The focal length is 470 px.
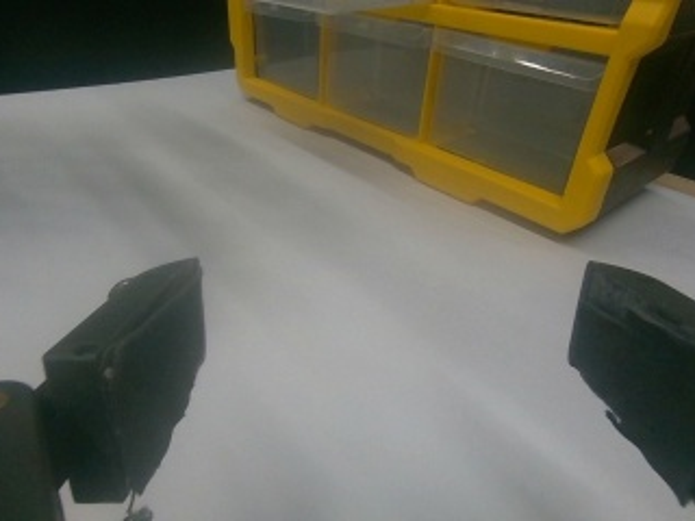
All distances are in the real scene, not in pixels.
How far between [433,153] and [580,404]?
0.682 feet

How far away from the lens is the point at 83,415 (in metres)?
0.062

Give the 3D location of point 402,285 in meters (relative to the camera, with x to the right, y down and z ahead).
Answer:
(0.029, 0.013, 0.252)

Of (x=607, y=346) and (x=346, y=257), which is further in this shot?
(x=346, y=257)

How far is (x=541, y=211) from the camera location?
11.46 inches

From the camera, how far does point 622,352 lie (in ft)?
0.267

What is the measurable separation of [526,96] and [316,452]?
236mm

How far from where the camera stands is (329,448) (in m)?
0.170

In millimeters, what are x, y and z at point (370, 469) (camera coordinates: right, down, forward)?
(8, 73, 164)

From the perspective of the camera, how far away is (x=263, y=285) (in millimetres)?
249

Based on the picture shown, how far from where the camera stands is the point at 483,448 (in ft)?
0.565

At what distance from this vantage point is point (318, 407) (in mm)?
185

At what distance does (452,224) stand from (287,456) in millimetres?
192

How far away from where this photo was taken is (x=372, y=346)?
21.4 centimetres

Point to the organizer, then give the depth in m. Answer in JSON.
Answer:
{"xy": [489, 98], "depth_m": 0.304}

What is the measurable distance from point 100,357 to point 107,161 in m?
0.368

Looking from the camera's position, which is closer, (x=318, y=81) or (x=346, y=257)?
(x=346, y=257)
